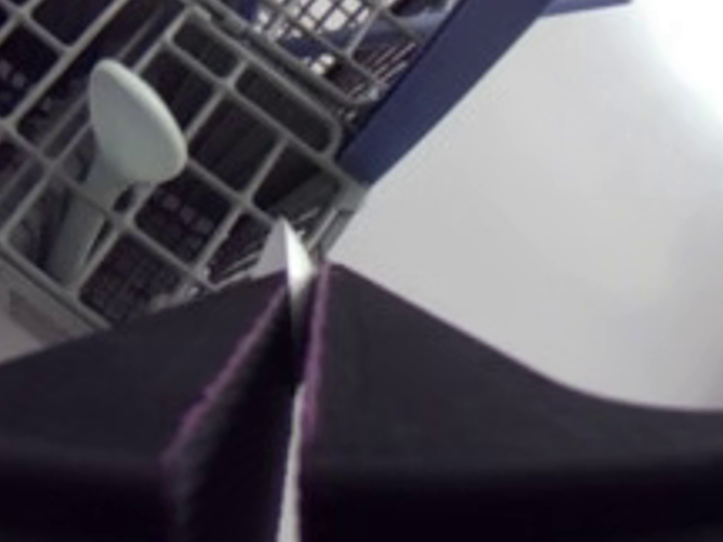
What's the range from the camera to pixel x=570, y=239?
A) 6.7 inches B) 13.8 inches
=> B
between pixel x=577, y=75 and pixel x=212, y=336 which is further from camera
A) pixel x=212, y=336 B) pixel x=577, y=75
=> B
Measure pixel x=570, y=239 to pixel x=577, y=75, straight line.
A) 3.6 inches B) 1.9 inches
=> A
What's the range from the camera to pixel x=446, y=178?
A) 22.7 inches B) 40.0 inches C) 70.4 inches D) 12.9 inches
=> D
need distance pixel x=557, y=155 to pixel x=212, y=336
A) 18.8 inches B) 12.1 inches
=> B
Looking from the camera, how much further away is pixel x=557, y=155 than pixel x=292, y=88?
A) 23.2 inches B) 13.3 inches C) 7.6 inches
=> C
